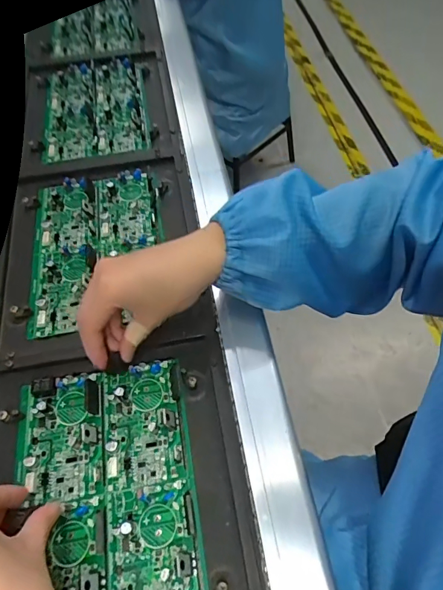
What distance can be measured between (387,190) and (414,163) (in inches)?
1.60

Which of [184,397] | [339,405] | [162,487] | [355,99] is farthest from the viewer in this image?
[355,99]

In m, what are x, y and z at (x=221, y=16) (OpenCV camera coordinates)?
(0.001, -0.665, 0.984)

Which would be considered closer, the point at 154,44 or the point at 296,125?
the point at 154,44

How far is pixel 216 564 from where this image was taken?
316 millimetres

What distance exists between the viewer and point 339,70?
190.7cm

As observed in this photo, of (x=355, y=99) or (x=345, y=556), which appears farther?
(x=355, y=99)

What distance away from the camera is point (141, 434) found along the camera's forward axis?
0.371 meters

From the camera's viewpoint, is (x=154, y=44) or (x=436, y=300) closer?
(x=436, y=300)

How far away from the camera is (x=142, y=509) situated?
0.339 m

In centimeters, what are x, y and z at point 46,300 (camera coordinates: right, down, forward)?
(-18.9, 0.6, 44.7)

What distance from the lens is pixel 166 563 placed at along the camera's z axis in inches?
12.54

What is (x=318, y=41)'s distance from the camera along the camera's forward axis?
6.562ft

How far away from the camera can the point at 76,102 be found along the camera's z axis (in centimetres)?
62.4

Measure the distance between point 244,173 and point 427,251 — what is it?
3.686 ft

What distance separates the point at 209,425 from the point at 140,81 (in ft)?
1.768

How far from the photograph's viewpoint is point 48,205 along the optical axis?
1.697 feet

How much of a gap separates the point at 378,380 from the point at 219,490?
991 millimetres

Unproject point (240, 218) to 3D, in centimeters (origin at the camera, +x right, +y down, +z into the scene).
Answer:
(1.6, -6.4, 34.6)

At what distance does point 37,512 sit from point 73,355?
5.96 inches

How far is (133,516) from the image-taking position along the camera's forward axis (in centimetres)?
33.7

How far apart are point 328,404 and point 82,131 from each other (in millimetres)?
914

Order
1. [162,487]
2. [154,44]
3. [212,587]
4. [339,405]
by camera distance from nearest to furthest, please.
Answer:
[212,587] → [162,487] → [154,44] → [339,405]
